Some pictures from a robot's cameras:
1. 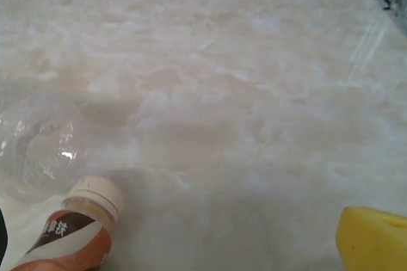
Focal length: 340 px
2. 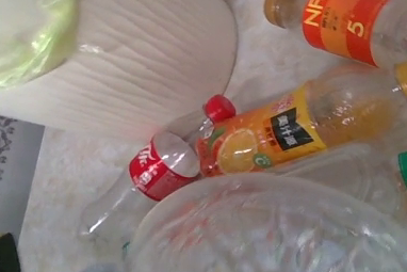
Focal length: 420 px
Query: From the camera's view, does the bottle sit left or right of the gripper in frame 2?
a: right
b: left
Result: a
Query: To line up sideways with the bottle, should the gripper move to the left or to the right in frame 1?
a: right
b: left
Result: b
